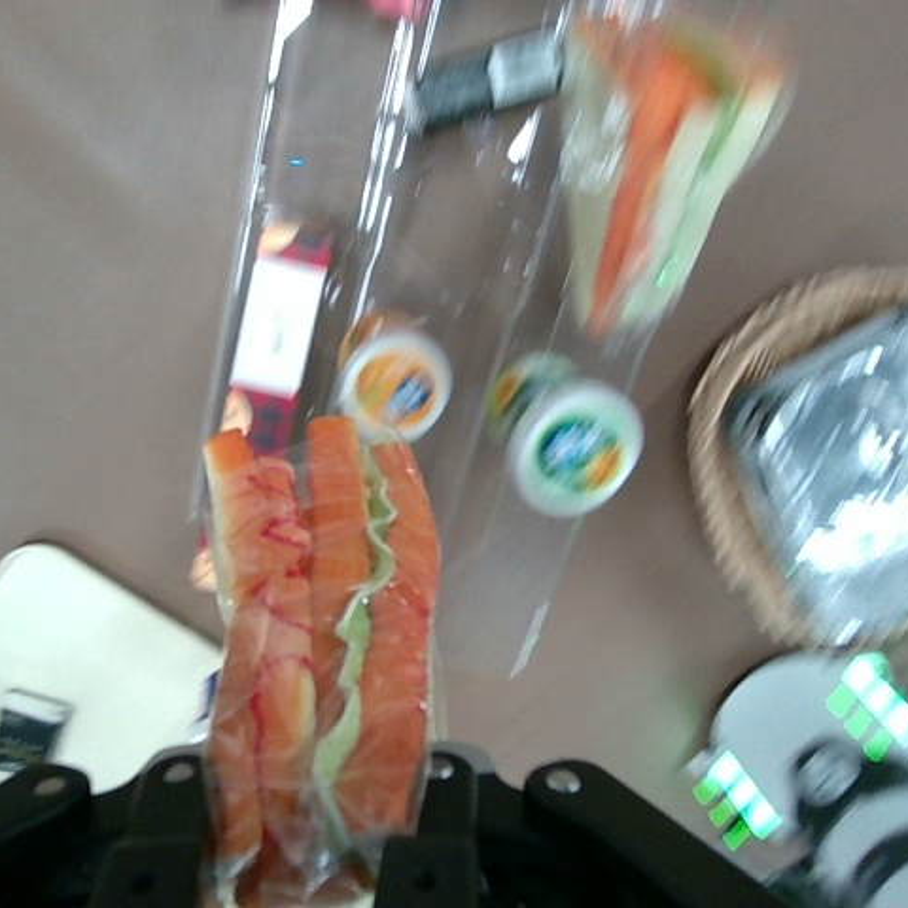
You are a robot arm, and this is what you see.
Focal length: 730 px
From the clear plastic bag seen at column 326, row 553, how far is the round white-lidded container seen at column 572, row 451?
8.0 in.
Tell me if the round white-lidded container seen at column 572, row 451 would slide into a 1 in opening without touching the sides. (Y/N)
N.
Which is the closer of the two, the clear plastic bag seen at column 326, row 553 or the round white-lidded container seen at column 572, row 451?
The clear plastic bag.
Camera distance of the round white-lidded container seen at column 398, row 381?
14.8 in.
